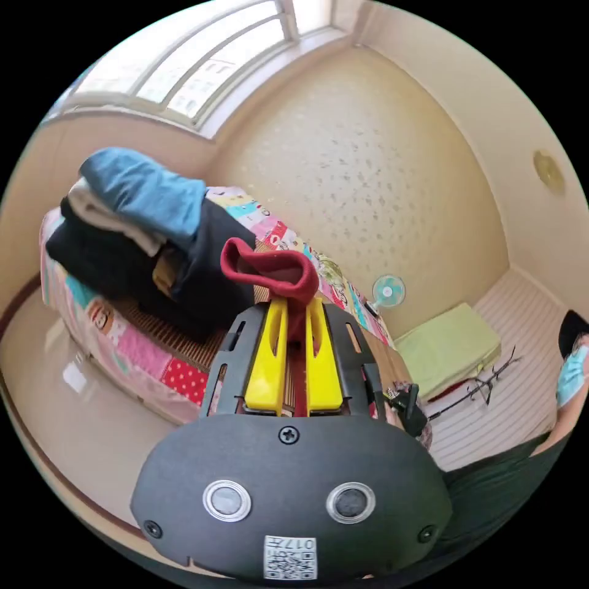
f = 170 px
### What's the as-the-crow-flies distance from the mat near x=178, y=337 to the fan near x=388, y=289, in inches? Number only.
81.4

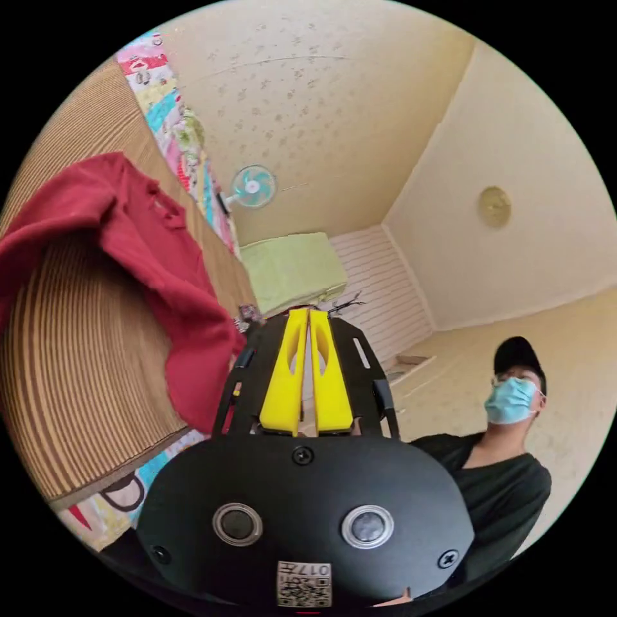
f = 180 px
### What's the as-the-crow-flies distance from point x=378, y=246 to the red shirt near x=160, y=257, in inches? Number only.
154.0

